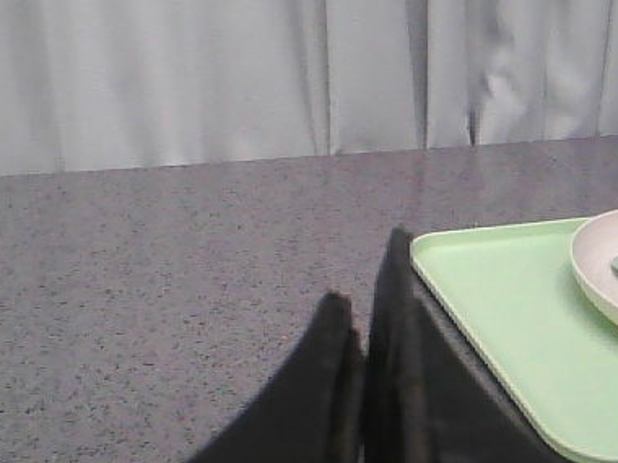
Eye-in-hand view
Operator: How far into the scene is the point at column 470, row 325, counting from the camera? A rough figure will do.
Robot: Its depth is about 52 centimeters.
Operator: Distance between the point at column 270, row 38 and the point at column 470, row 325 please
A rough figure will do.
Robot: About 39 centimeters.
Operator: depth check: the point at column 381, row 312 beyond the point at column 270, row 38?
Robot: no
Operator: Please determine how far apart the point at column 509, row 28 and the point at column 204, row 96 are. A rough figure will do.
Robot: Approximately 33 centimeters.
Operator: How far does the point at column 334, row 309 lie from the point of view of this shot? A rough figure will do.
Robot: I'd say 12 centimeters.
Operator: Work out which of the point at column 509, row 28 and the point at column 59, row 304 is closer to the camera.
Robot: I'd say the point at column 59, row 304.
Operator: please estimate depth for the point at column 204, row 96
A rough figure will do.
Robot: Somewhere near 79 centimeters.
